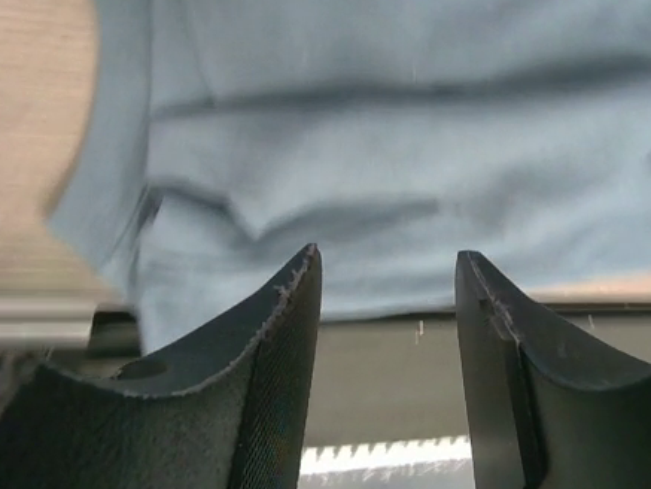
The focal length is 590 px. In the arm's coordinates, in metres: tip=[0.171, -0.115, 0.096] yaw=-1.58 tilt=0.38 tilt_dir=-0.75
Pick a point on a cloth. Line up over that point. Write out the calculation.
Cloth: pixel (574, 52)
Spot straight below the gripper: (333, 108)
Offset right in the image ≈ 0.096 m
Offset up in the image ≈ 0.014 m
Image right, in the arm's axes = (cos(yaw), sin(yaw)) = (cos(-1.58), sin(-1.58)) = (-0.009, -1.000)
Image up, in the arm's axes = (-sin(yaw), cos(yaw)) = (1.000, -0.009)
Move = offset right * image right + offset up * image up = 0.096 * (-0.009, -1.000) + 0.014 * (1.000, -0.009) = (0.013, -0.096) m
Goal = tip + move = (0.171, -0.115) + (0.013, -0.096) = (0.184, -0.211) m
Length of the move = sqrt(0.013^2 + (-0.096)^2) = 0.097 m
Lined up before moving (within 0.02 m)? 0.097 >= 0.02, so no
